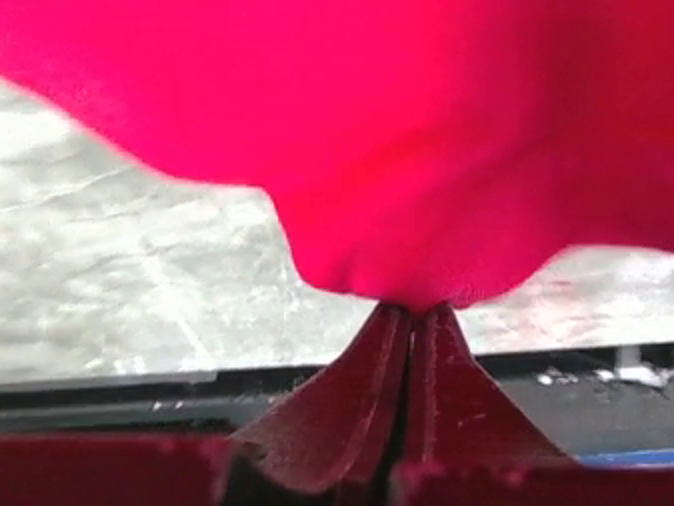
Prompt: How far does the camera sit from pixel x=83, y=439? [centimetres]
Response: Depth: 3.7 centimetres.

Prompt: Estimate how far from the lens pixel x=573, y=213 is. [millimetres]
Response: About 132 millimetres from the camera.

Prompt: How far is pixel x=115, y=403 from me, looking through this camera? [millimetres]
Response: 222 millimetres, roughly.

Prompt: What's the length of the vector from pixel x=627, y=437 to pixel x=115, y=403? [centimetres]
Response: 14.7 centimetres or so.

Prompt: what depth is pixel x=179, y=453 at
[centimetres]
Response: Estimated at 3.6 centimetres.

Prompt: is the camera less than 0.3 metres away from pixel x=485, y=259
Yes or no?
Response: yes

